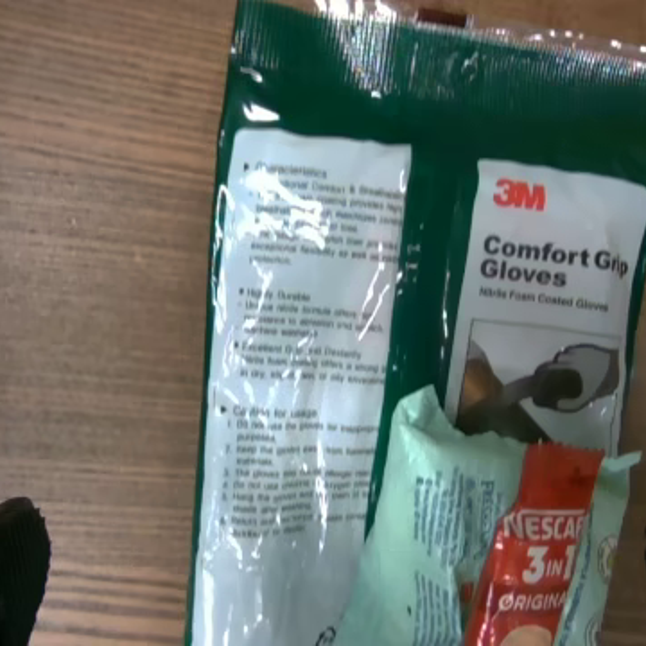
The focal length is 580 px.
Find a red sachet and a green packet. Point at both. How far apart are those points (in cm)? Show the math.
Red sachet: pixel (526, 573), depth ≈ 13.1 cm
Green packet: pixel (444, 151), depth ≈ 17.0 cm
Gap across the image ≈ 10.8 cm
Depth gap = 17.0 - 13.1 = 3.9 cm
Total distance = √(gap across the image² + depth gap²) = √(10.8² + 3.9²) = 11.5 cm
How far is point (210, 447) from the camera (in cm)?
16.5
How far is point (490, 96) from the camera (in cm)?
17.7
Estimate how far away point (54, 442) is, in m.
0.173
